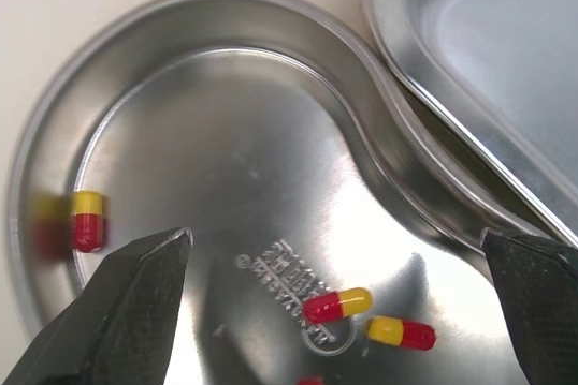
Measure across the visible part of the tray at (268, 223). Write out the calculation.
True span: about 13.9 cm
Endpoints: (10, 223), (524, 223)
Apparent span = 524 - 10 = 514 px
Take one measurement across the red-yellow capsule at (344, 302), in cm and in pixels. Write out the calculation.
True span: about 2.0 cm
Endpoints: (304, 313), (371, 296)
Apparent span = sqrt((371 - 304)^2 + (313 - 296)^2) = 69 px
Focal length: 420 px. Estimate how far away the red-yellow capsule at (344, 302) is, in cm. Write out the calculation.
Distance = focal length * true span / apparent span = 420 * 2.0 / 69 = 12.2 cm
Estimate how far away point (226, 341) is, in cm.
12.2
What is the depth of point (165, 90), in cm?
13.6
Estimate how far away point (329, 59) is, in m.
0.132
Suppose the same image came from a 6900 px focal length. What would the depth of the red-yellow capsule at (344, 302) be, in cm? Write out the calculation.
Distance = focal length * true span / apparent span = 6900 * 2.0 / 69 = 200.0 cm
